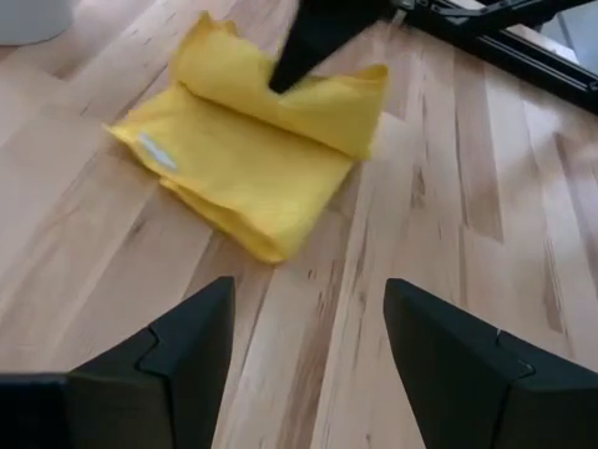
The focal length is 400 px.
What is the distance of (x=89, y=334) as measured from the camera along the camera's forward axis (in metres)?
0.196

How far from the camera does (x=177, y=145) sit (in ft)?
0.901

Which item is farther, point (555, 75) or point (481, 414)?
point (555, 75)

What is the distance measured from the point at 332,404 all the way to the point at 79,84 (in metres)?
0.271

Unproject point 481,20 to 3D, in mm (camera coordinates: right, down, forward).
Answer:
(224, -251, 506)

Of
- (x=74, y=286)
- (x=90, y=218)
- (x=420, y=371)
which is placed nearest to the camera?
(x=420, y=371)

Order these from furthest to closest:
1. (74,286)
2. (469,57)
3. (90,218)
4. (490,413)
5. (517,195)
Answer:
(469,57)
(517,195)
(90,218)
(74,286)
(490,413)

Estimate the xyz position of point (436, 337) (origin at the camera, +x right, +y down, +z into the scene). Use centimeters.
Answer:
(2.6, 2.1, 7.8)

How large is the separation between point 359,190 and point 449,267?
0.292 ft

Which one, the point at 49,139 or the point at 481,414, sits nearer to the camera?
the point at 481,414

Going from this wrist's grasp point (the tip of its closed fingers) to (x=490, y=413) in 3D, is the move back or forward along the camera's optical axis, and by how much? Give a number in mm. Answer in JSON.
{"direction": "back", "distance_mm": 47}

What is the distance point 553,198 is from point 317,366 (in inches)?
12.56

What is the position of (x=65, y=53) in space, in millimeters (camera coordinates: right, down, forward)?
(-174, -128, 291)

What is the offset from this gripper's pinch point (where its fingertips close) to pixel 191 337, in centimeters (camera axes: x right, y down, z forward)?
(-2.4, -0.1, -4.1)

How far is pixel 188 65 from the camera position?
11.27 inches

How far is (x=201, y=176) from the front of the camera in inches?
10.49

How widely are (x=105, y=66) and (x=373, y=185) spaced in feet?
0.741

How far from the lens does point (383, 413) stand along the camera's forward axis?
22.8cm

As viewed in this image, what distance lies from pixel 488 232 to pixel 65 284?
12.47 inches

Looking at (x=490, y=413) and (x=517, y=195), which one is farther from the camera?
(x=517, y=195)

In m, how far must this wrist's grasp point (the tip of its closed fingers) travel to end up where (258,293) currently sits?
0.137

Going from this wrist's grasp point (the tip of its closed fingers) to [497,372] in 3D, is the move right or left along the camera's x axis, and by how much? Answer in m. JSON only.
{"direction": "right", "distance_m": 0.025}

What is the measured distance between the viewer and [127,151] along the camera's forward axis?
0.865 ft

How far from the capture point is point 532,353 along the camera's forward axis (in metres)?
0.067

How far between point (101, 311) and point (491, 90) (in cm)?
49.0

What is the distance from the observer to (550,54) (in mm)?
573

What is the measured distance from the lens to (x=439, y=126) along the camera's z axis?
1.345 feet
